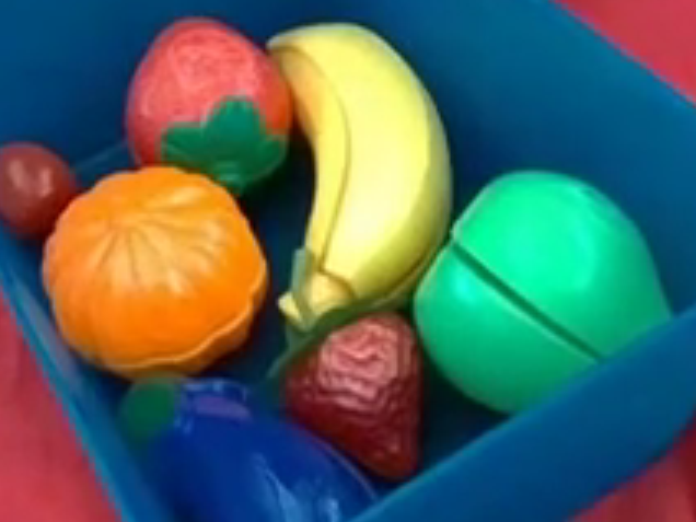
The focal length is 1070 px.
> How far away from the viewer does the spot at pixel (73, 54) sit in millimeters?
292 mm.
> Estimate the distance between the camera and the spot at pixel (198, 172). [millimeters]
269 mm.
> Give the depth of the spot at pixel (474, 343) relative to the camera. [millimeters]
213 mm.
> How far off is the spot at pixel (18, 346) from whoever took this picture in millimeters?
273 mm.
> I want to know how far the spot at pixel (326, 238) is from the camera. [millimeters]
246 mm.
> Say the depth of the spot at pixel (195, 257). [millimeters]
240 mm.
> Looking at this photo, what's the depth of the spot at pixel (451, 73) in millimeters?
274 mm.
